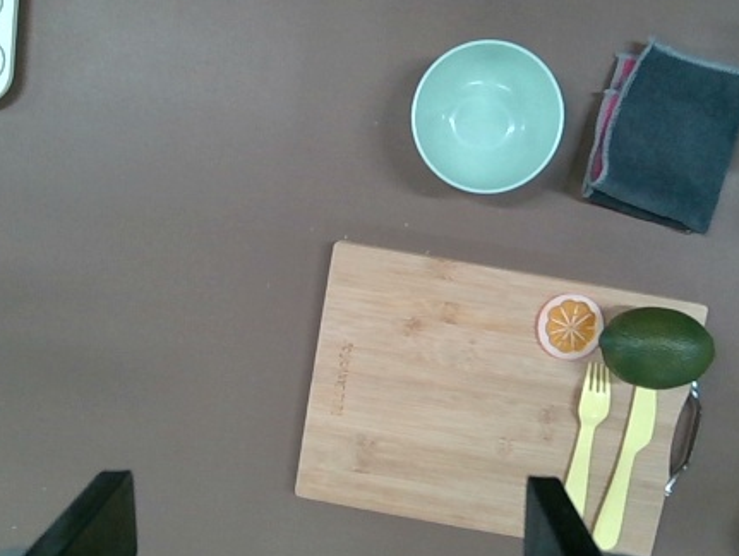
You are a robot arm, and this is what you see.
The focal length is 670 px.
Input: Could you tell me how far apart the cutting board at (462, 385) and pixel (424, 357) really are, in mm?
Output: That's roughly 41mm.
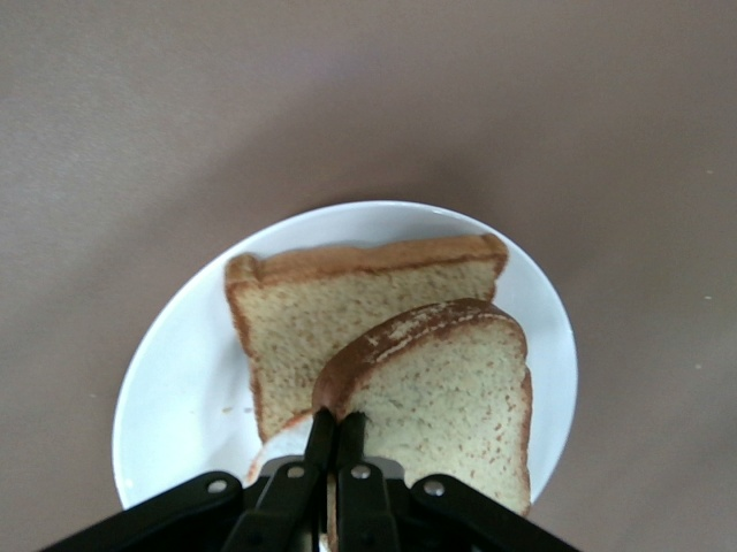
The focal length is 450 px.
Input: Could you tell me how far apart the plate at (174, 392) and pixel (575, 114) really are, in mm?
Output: That's roughly 238mm.
